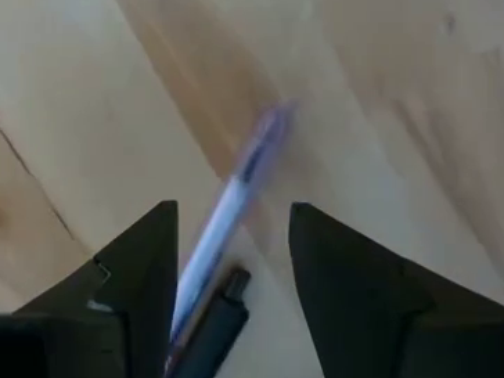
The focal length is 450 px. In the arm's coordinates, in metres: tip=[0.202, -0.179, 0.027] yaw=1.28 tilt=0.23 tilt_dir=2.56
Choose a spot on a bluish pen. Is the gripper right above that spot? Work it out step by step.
Bluish pen: pixel (230, 201)
Where the gripper would land: (221, 194)
Offset right in the image ≈ 0.002 m
Offset up in the image ≈ -0.001 m
Image right, in the arm's axes = (cos(yaw), sin(yaw)) = (cos(1.28), sin(1.28)) = (0.287, 0.958)
Image up, in the arm's axes = (-sin(yaw), cos(yaw)) = (-0.958, 0.287)
Move = offset right · image right + offset up · image up = 0.002 · (0.287, 0.958) + (-0.001) · (-0.958, 0.287) = (0.002, 0.002) m
Goal = tip + move = (0.202, -0.179) + (0.002, 0.002) = (0.204, -0.177) m
Length of the move = √(0.002² + 0.002²) = 0.003 m
Lined up (within 0.02 m)? 0.003 < 0.02, so yes
